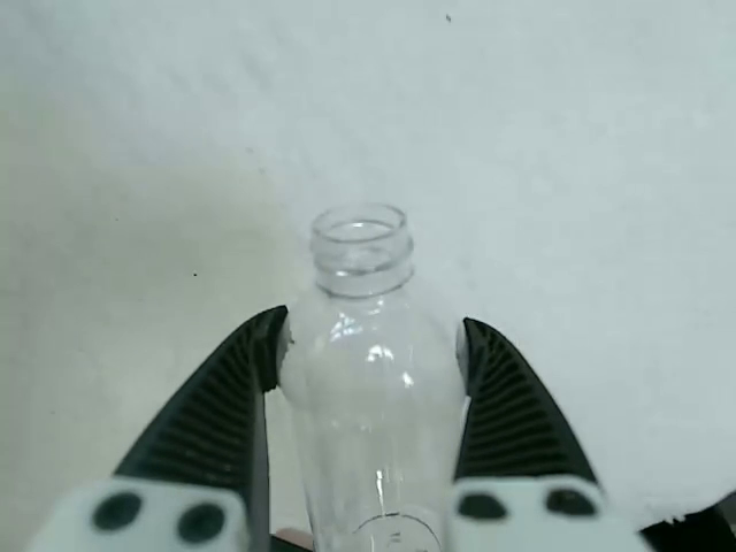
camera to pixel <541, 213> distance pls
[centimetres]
around 20.8 centimetres

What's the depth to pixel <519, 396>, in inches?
around 4.0 inches

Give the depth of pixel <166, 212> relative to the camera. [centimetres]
around 20.8 centimetres

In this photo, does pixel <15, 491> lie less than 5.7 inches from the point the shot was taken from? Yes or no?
no

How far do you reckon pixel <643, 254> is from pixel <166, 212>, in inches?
around 7.6 inches

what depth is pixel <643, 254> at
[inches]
around 8.4 inches

